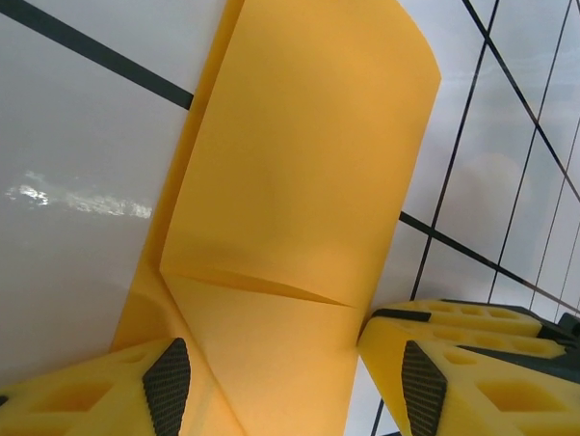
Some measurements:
What's the range from the camera to the point at (x=554, y=283)?
(a) 774 mm (b) 354 mm (c) 162 mm (d) 74 mm
=> b
Depth of the point at (x=211, y=236) from the viewer?
(a) 99 mm (b) 45 mm
=> a
Camera-to-point at (x=0, y=190) range?
(a) 129 mm (b) 69 mm
=> b
I want to know how far the point at (x=331, y=239) is from the camera.
(a) 37 mm (b) 130 mm (c) 69 mm
=> b
